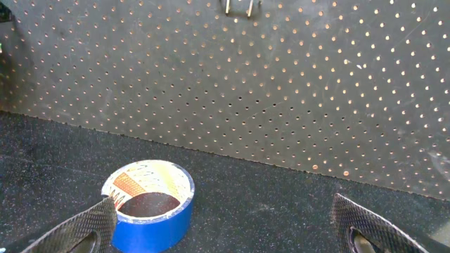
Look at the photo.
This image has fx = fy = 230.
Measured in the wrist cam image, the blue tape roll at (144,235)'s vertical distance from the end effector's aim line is 11.3 cm down.
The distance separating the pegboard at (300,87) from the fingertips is 26.4 cm.
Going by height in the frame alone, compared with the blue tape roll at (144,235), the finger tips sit higher.
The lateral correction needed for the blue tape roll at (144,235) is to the left.
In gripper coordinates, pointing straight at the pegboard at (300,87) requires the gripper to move down.
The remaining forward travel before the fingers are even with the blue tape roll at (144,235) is 6.5 cm.
